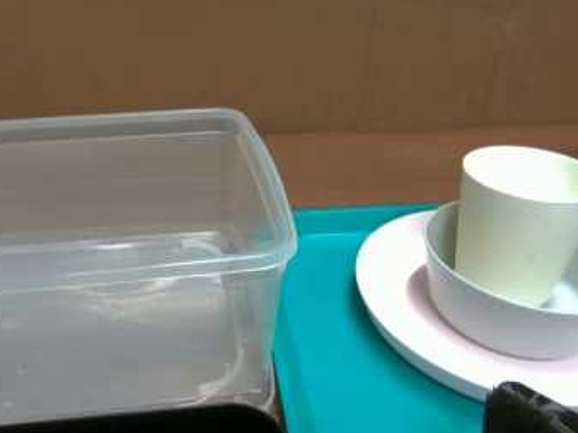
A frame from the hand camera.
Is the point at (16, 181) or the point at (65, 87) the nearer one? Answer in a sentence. The point at (16, 181) is closest.
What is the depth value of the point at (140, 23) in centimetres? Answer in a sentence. It's roughly 53.5 cm from the lens.
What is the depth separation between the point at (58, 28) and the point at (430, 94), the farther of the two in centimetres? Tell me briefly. About 11.0 cm.
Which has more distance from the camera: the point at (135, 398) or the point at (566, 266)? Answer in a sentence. The point at (566, 266) is the more distant one.
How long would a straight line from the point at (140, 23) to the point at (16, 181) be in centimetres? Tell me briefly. Best guess: 24.3 cm.
